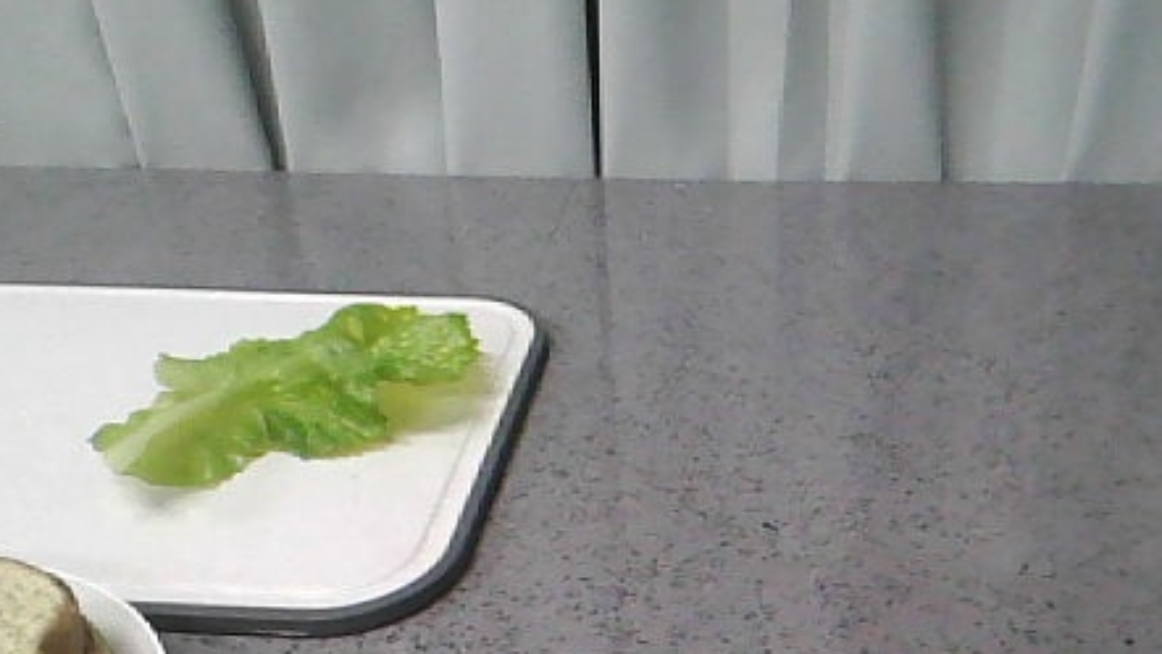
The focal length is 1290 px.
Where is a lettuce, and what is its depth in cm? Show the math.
Position in the image: (245, 403)
Endpoints: (94, 447), (476, 347)
Apparent size = sqrt((476 - 94)^2 + (447 - 347)^2) = 395 px
Actual size ≈ 14.9 cm
Distance from the camera = focal length * actual size / apparent size = 1290 * 14.9 / 395 = 48.7 cm
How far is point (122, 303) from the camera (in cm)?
61.7
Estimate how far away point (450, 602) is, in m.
0.43
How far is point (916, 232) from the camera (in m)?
0.69
